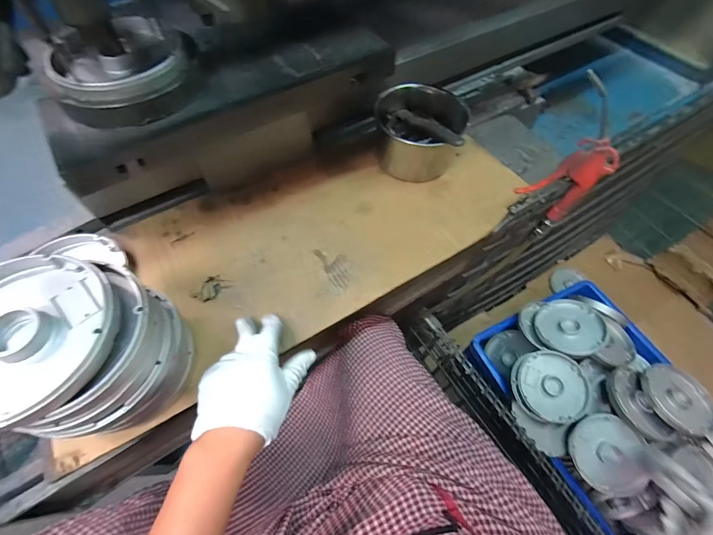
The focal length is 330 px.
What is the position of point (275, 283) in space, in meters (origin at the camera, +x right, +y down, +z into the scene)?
(-0.112, 0.023, 0.462)

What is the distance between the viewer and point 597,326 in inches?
29.44

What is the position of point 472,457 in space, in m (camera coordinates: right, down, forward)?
(0.146, 0.240, 0.423)

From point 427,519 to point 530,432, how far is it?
0.442 meters

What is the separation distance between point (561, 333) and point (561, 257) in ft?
2.020

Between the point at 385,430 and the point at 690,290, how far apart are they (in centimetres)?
133.7

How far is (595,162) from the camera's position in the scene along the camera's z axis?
1.435ft

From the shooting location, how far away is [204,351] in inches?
16.30

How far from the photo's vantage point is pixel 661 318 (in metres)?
1.194

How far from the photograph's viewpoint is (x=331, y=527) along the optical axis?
1.302ft

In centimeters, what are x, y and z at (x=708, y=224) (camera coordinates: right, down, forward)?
(110.8, -13.5, 105.3)

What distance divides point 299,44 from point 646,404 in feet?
3.026

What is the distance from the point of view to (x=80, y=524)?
338mm

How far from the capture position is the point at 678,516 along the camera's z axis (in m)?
0.504

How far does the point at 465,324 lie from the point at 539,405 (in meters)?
0.393

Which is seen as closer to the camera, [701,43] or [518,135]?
[518,135]

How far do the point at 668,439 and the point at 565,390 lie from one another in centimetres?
19.5

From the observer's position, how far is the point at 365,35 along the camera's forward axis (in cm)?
46.1

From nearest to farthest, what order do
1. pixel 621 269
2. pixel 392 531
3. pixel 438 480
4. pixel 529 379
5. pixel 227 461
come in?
pixel 227 461 → pixel 392 531 → pixel 438 480 → pixel 529 379 → pixel 621 269

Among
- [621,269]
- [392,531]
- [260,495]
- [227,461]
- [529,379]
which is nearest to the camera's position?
[227,461]

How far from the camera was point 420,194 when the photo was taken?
0.557 meters

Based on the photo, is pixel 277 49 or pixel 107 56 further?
pixel 277 49

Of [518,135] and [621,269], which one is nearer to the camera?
[518,135]
